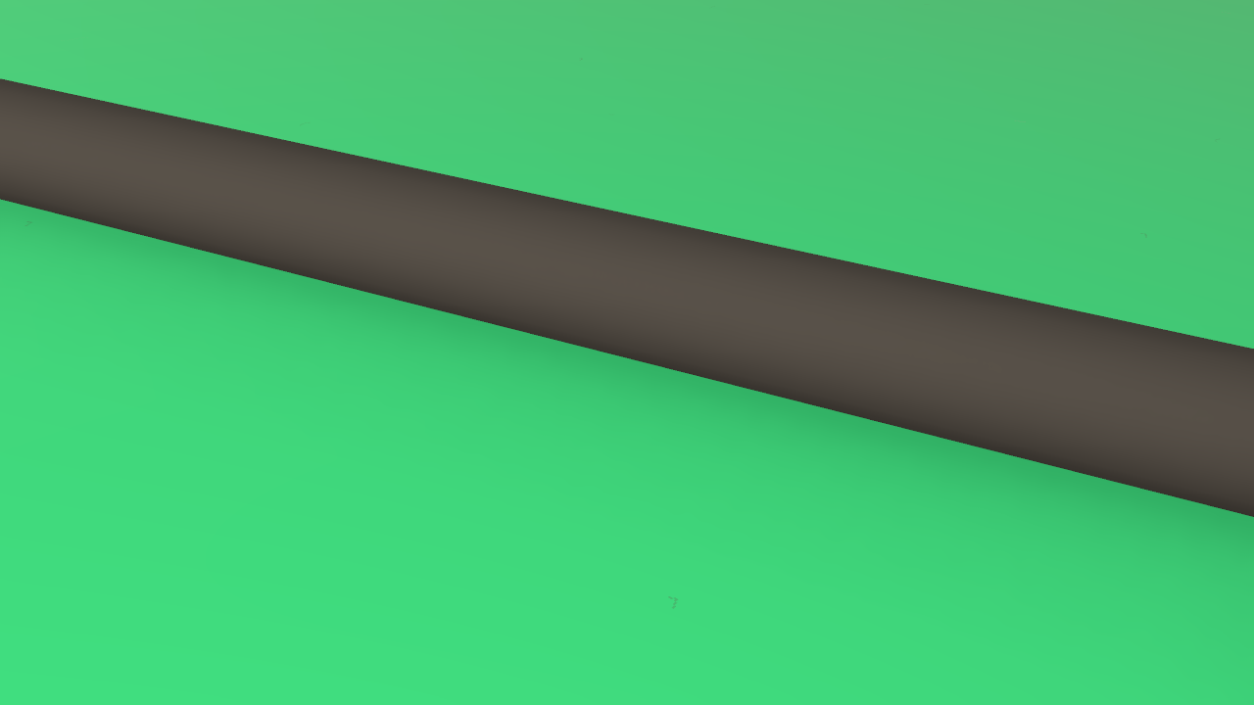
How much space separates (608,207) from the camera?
0.29 meters

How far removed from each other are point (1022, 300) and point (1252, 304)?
89 mm

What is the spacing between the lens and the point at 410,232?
0.23 meters

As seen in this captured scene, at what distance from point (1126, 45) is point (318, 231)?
0.30 m

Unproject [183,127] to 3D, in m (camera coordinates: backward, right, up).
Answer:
(-0.249, -0.085, 0.043)

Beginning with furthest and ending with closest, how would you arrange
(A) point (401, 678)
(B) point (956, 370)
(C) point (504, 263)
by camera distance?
(C) point (504, 263)
(B) point (956, 370)
(A) point (401, 678)

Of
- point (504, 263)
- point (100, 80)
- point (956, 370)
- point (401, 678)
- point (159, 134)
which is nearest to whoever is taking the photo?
point (401, 678)

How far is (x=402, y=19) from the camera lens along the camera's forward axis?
0.41 metres

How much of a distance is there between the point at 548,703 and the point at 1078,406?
0.09 meters

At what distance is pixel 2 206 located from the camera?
274 mm

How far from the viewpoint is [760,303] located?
0.21 metres

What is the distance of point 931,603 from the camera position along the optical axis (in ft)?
0.58

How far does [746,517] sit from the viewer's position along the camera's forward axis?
0.19m

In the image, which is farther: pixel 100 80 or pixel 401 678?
pixel 100 80

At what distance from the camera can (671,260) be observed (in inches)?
8.39

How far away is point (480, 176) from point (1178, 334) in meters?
0.16

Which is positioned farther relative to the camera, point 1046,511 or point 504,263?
point 504,263

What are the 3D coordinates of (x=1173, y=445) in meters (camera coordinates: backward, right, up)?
(-0.188, 0.079, -0.013)

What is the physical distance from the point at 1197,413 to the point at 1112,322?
0.02 meters

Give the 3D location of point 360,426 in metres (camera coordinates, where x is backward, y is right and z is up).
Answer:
(-0.208, -0.043, -0.012)

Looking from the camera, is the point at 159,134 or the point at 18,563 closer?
the point at 18,563

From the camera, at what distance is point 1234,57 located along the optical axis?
419 mm
